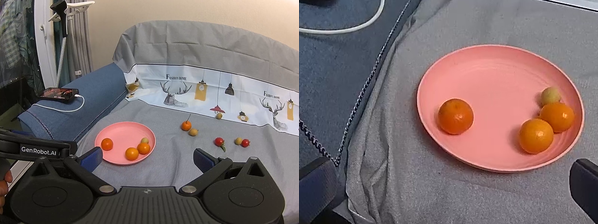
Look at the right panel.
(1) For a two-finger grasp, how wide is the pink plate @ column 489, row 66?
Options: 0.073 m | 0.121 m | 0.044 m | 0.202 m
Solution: 0.202 m
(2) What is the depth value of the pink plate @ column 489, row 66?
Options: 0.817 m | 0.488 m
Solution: 0.488 m
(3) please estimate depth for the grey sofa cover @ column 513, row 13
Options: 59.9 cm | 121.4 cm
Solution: 59.9 cm
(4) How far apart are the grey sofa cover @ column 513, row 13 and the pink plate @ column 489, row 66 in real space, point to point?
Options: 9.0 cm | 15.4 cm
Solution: 15.4 cm
